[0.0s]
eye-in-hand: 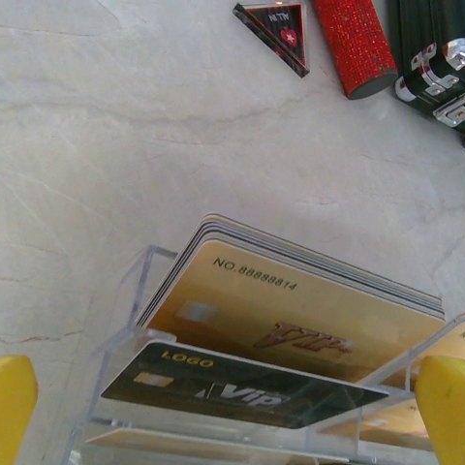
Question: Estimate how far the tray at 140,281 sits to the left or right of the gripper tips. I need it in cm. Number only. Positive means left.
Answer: 4.3

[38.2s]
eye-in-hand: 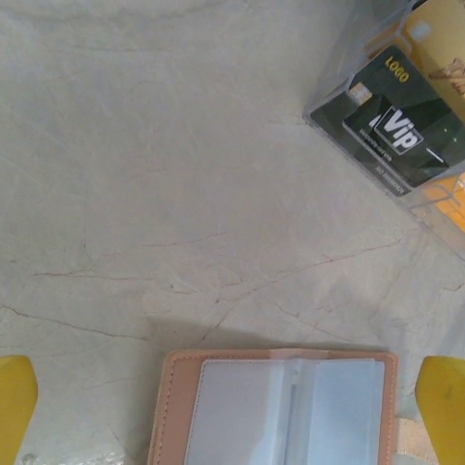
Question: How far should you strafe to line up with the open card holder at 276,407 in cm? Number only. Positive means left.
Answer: -2.8

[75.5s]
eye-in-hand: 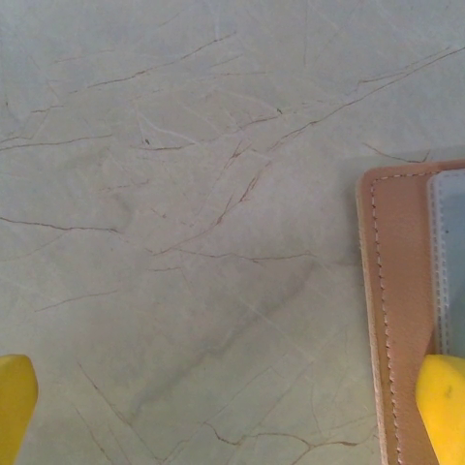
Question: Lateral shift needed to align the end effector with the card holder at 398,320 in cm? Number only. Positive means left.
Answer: -4.3

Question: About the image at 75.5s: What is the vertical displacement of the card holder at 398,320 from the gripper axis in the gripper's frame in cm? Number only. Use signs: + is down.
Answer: -1.1

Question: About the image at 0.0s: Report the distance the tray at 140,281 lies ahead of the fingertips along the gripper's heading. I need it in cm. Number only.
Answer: 9.7

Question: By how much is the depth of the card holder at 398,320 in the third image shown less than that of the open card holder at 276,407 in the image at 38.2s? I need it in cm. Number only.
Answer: 10.5

